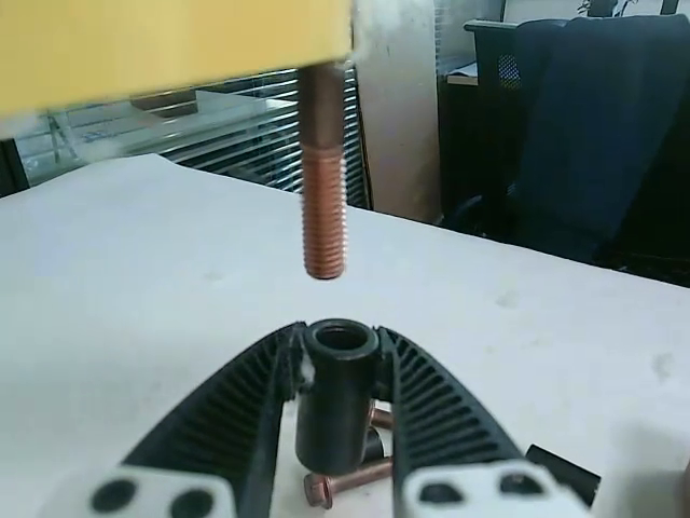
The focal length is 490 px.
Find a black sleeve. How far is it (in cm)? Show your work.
Location: (335, 395)
Edges: (336, 476), (342, 320)
Apparent size = √((342 − 336)² + (476 − 320)²) = 156 px
Physical size ≈ 4.2 cm
Distance = focal length × physical size / apparent size = 490 × 4.2 / 156 = 13.2 cm
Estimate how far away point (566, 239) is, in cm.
59.8
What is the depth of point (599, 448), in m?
0.266
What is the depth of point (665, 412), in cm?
28.8
